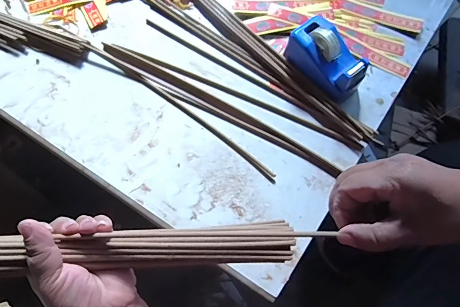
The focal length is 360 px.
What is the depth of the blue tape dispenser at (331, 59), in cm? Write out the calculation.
Edge pixels: (291, 32), (356, 89)
Physical size ≈ 11.0 cm
Size in pixels = √((356 − 291)² + (89 − 32)²) = 86 px
Distance from the camera = focal length × physical size ÷ size in pixels = 360 × 11.0 ÷ 86 = 46.0 cm
